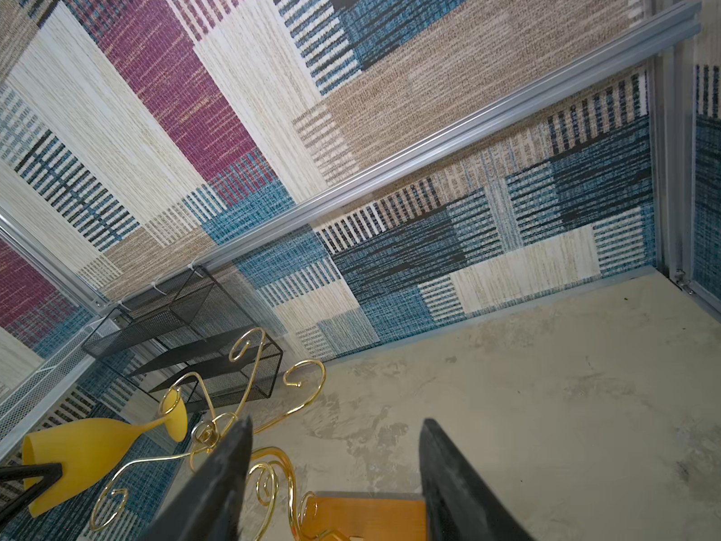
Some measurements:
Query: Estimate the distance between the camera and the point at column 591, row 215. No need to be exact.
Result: 23 inches
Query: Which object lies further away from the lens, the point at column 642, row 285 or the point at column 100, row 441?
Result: the point at column 642, row 285
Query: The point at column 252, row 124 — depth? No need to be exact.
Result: 20 inches
